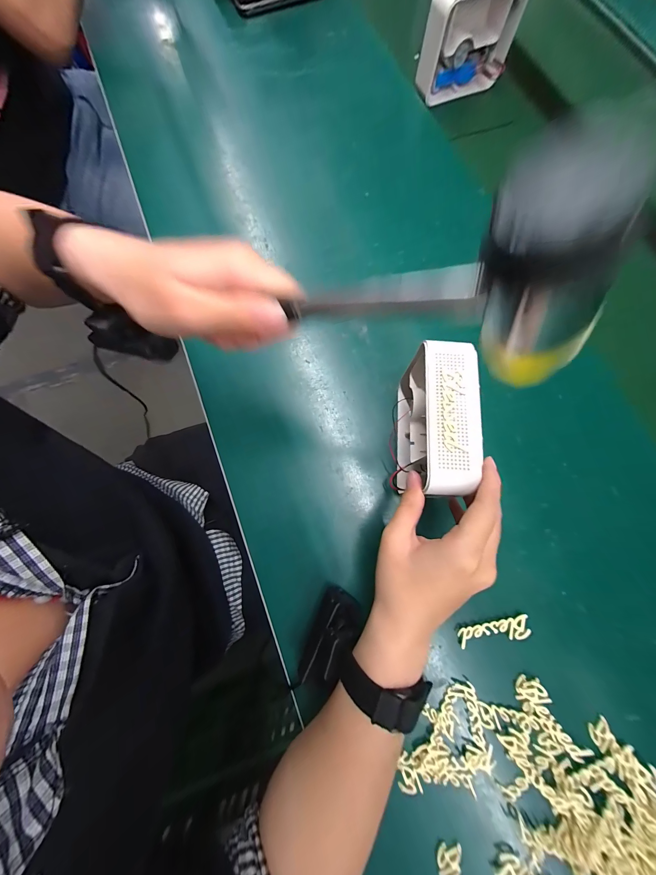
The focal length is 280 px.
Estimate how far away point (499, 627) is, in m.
0.258
